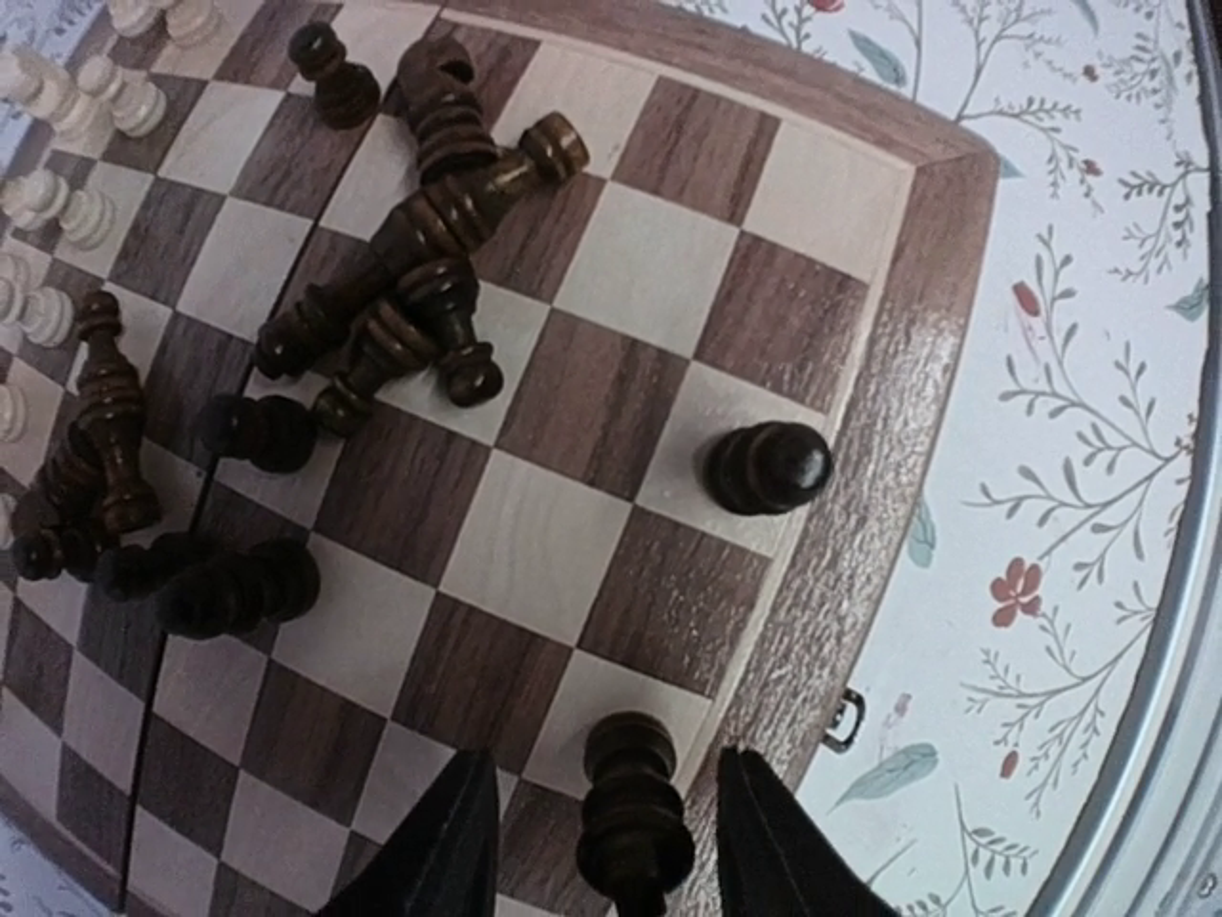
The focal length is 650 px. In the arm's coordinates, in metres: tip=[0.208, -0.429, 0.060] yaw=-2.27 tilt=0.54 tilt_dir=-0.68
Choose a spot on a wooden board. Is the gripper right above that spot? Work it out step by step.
Wooden board: at (867, 442)
Where the gripper would land: (607, 778)
Error right in the picture ≈ 0.052 m
Error up in the picture ≈ 0.056 m
Picture right, in the arm's axes = (cos(yaw), sin(yaw)) = (cos(-2.27), sin(-2.27)) = (-0.644, -0.765)
Picture up, in the arm's axes = (-sin(yaw), cos(yaw)) = (0.765, -0.644)
Move = error right · picture right + error up · picture up = 0.052 · (-0.644, -0.765) + 0.056 · (0.765, -0.644) = (0.009, -0.076) m
New position = tip + move = (0.208, -0.429) + (0.009, -0.076) = (0.217, -0.505) m
Distance to move = √(0.009² + (-0.076)²) = 0.077 m
Lined up (within 0.02 m)? 0.077 ≥ 0.02, so no
